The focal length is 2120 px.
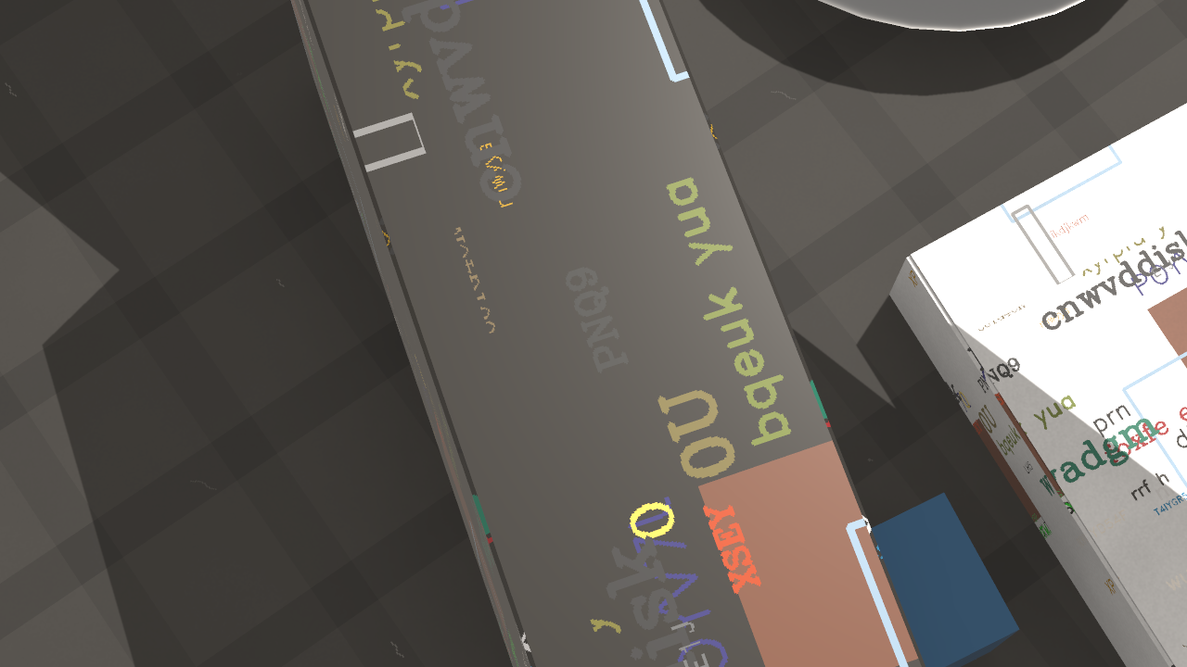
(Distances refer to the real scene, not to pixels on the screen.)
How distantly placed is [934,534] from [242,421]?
17.2cm

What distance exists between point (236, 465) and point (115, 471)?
0.03m

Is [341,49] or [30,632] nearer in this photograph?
[341,49]

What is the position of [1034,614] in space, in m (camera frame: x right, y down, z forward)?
(0.107, 0.068, 0.512)

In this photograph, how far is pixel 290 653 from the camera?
1.666 feet

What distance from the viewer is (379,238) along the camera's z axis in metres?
0.41

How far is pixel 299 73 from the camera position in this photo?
1.809 feet

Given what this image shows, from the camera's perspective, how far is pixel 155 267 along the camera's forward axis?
0.54 m

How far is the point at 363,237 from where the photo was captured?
53.9cm

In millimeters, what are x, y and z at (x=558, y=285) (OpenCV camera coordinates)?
(-6, -8, 373)

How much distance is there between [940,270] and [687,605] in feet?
0.57

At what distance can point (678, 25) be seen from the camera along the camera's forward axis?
1.826 ft

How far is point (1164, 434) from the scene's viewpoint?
1.624ft

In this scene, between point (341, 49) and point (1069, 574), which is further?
point (1069, 574)

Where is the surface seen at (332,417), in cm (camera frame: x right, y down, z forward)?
(-6.5, 2.1, 52.5)

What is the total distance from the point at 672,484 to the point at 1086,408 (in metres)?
0.17

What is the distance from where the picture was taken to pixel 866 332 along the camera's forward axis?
53.3cm

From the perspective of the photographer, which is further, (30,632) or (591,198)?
(30,632)

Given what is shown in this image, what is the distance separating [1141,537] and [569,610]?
0.607ft

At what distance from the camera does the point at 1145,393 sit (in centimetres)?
49.8

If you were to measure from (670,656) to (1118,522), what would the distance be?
0.17 m
